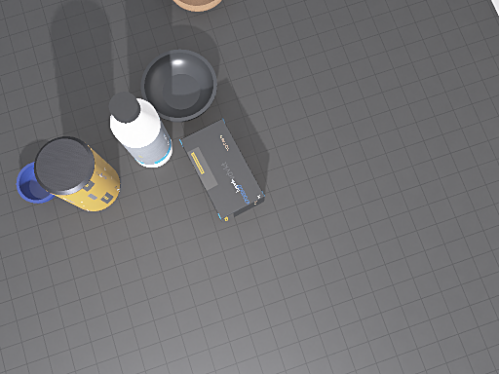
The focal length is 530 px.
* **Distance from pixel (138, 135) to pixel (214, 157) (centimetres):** 11.2 cm
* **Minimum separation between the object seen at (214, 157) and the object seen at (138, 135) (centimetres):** 1.4 cm
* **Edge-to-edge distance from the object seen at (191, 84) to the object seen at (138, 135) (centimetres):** 1.0 cm
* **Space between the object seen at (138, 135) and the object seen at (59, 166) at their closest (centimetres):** 2.9 cm
